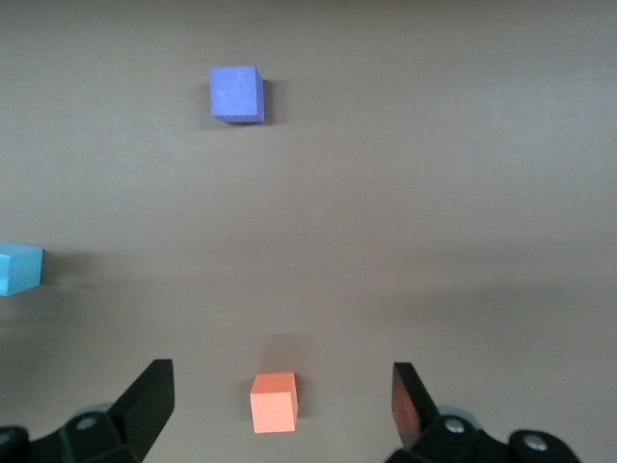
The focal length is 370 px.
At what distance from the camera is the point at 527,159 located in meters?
0.536

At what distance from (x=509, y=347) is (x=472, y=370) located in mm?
67

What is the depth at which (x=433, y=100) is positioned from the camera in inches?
20.78

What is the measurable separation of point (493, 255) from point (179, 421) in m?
0.567

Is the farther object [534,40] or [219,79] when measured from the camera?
[534,40]

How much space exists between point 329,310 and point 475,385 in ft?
0.868

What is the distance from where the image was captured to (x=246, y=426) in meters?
0.612

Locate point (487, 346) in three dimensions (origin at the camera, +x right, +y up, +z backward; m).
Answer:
(0.276, -0.178, -0.579)

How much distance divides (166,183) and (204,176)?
0.196ft

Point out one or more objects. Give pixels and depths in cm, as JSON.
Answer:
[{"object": "orange block", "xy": [275, 403], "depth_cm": 53.7}, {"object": "purple block", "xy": [236, 94], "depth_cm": 47.5}, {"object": "blue block", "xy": [19, 269], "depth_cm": 53.6}]

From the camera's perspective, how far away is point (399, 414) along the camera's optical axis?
0.134 meters

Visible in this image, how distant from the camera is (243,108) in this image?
47.8cm

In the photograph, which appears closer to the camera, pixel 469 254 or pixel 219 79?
pixel 219 79

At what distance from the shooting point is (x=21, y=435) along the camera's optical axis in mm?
129

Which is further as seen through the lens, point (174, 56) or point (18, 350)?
point (18, 350)

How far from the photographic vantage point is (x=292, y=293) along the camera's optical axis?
0.575 metres

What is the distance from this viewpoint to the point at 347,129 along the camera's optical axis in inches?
21.15

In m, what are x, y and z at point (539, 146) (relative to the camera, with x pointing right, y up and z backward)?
(0.329, 0.125, -0.533)
